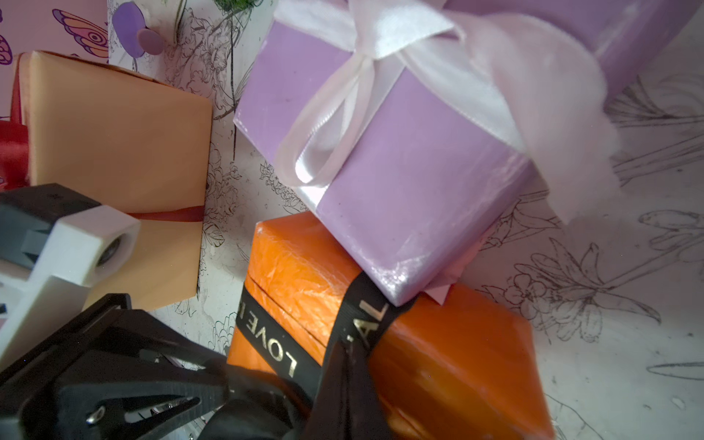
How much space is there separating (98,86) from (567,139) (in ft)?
1.036

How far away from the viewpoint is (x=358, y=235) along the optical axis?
0.101 m

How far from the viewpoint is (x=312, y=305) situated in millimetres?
110

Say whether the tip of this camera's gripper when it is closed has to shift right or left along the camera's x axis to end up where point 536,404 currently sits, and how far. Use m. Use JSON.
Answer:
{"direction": "right", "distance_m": 0.060}

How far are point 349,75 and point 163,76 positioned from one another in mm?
411

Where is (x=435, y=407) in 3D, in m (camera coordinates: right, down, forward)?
(0.030, 0.060, 0.083)

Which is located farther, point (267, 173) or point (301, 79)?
point (267, 173)

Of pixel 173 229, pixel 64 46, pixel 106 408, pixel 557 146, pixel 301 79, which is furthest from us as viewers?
pixel 64 46

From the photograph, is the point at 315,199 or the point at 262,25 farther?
the point at 262,25

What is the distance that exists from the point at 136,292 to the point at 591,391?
0.386 metres

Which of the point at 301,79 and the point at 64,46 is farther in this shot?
the point at 64,46

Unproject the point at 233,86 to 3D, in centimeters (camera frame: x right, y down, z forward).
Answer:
(-12.3, -13.2, 27.1)

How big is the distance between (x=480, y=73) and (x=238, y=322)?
158 millimetres

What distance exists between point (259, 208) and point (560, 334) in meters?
0.248

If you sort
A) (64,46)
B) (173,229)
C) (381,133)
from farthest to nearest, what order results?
(64,46) → (173,229) → (381,133)

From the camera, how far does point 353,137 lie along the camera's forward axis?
0.097m

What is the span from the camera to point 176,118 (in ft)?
0.863

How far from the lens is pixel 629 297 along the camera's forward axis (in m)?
0.113

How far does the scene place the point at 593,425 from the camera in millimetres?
122

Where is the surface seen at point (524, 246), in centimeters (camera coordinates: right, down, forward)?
(9.7, 1.5, 13.4)

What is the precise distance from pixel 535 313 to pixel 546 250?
3.2cm

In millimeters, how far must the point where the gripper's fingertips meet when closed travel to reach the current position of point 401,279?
35

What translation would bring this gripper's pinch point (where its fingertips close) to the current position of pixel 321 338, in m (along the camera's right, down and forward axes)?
(-0.011, -0.001, 0.012)

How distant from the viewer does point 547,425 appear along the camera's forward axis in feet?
0.239

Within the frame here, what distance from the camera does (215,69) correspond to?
0.289 metres

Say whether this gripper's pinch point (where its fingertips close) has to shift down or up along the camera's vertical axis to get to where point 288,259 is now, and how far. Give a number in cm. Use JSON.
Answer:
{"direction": "up", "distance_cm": 3.1}

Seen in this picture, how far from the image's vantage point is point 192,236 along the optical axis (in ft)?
1.023
